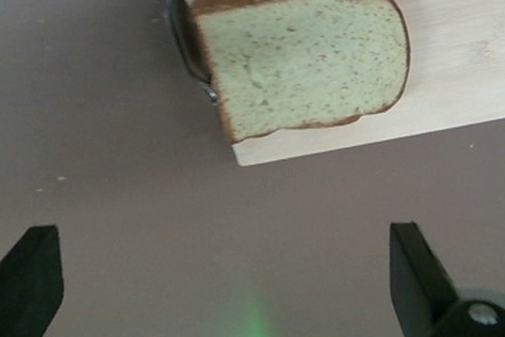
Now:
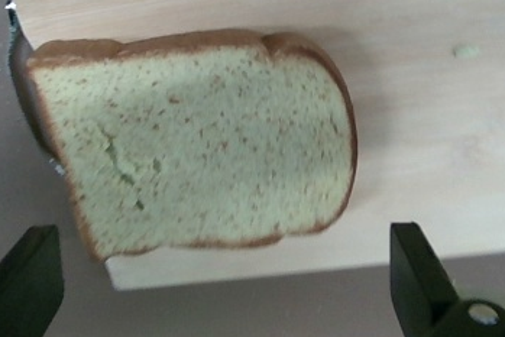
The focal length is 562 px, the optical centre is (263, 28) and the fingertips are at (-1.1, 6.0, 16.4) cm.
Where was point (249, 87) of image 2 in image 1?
[341, 17]
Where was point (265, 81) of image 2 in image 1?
[351, 13]
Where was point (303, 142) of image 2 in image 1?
[375, 51]
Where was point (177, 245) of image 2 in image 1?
[290, 127]
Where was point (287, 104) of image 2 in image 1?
[365, 27]
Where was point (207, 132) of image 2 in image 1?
[312, 49]
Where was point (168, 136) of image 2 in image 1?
[286, 54]
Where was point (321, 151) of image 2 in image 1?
[387, 56]
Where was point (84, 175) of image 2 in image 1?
[228, 84]
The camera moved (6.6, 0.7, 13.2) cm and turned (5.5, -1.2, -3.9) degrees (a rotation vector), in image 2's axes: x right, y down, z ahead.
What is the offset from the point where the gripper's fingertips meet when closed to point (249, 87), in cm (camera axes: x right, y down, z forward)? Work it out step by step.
Match in image 1: (341, 17)
Lens distortion: small
With the camera's turn undone = (341, 17) rotated by (-5.5, 1.2, 3.9) degrees = (352, 77)
Shift in x = 352 - 249 = 103 px
Pixels from centre = 352 - 263 = 89 px
Depth = (focal length × move right - pixels from centre × move ahead) / shift = (562 × 6.6 - 89 × 13.2) / 103 = (3709.2 - 1174.8) / 103 = 2534.4 / 103 = 24.6 cm
Right of the camera = (x - centre x) × depth / focal length = (249 - 263) × 24.6 / 562 = -0.6 cm
Down from the camera = (y - centre y) × depth / focal length = (87 - 28) × 24.6 / 562 = 2.6 cm
From the fingertips = (right, down, depth) - fingertips = (-0.6, 2.6, 24.6) - (-1.1, 6.0, 16.4) = (0.5, -3.4, 8.2) cm
Would the fingertips close on that exact spot? no
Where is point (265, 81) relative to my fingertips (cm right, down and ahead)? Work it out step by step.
Match in image 1: (351, 13)
Lens distortion: small
With the camera's turn undone = (351, 13) rotated by (-5.5, 1.2, 3.9) degrees = (362, 73)
Shift in x = 362 - 265 = 97 px
Pixels from centre = 362 - 263 = 99 px
Depth = (focal length × move right - pixels from centre × move ahead) / shift = (562 × 6.6 - 99 × 13.2) / 97 = (3709.2 - 1306.8) / 97 = 2402.4 / 97 = 24.8 cm
Right of the camera = (x - centre x) × depth / focal length = (265 - 263) × 24.8 / 562 = 0.1 cm
Down from the camera = (y - centre y) × depth / focal length = (81 - 28) × 24.8 / 562 = 2.3 cm
From the fingertips = (right, down, depth) - fingertips = (0.1, 2.3, 24.8) - (-1.1, 6.0, 16.4) = (1.2, -3.7, 8.4) cm
Would the fingertips close on that exact spot? no
